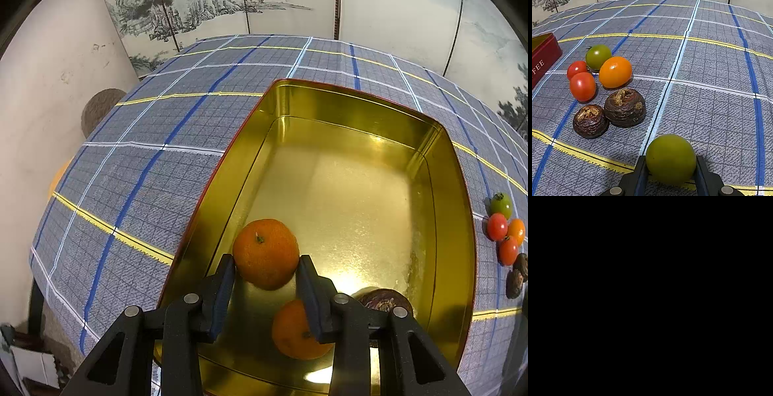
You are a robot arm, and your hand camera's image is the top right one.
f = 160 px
camera distance: the orange tomato at 616,71 less than the point at 595,122? Answer in JSON. Answer: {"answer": false}
Please tell me the depth of the point at 649,113 as seen from the camera. Report lengths in cm. Answer in JSON. Answer: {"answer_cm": 15.7}
Camera-wise, the green tomato at 598,55 or the round green fruit at 671,157, which is closer? Answer in JSON. Answer: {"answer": "round green fruit"}
